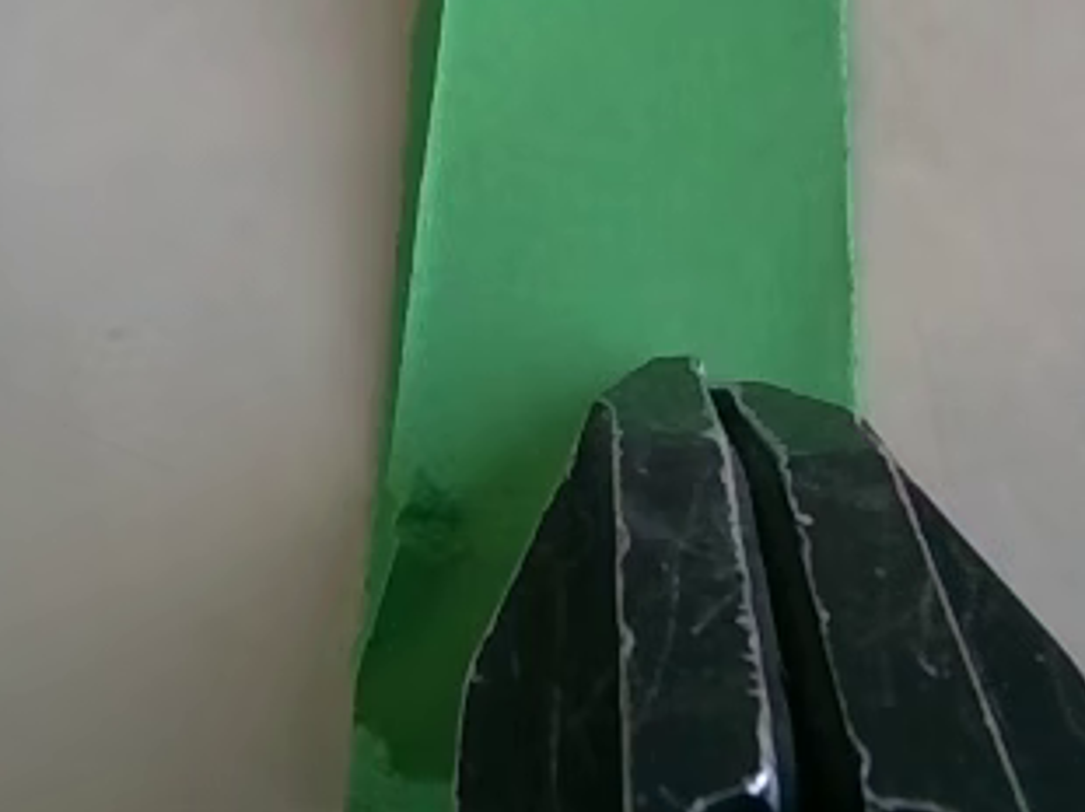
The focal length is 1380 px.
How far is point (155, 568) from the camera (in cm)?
10.4
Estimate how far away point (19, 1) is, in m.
0.126
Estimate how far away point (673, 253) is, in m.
0.112
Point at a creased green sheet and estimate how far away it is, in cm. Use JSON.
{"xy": [628, 162], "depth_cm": 11.5}
